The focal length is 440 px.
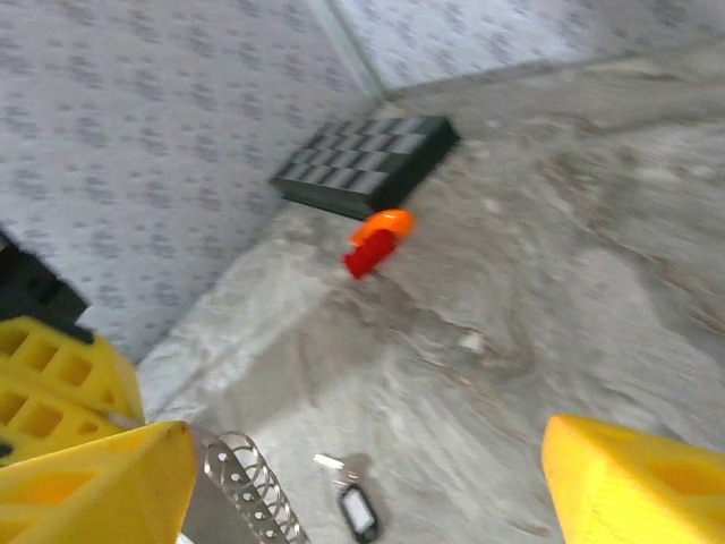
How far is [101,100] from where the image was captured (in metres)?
0.67

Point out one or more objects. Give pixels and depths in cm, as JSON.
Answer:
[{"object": "key", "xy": [357, 510], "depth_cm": 32.9}]

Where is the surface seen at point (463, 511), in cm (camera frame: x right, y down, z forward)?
(6.5, 15.7, 28.8)

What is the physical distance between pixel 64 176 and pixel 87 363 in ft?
2.08

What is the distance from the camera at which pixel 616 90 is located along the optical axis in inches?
19.58

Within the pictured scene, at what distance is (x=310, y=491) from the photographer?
367mm

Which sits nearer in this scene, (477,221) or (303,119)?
(477,221)

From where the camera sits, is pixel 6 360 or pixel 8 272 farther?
pixel 8 272

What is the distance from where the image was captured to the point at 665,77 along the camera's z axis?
46.4 centimetres

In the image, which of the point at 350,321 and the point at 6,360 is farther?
the point at 350,321

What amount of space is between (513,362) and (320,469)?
0.611ft

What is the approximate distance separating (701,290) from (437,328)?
7.87 inches

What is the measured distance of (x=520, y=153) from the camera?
519 millimetres

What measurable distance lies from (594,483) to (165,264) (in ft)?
2.61

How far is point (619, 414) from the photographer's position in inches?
10.80

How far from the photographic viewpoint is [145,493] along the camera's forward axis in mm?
76

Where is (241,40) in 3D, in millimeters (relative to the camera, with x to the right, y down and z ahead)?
(-215, -409, 773)

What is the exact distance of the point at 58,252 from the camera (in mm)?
676
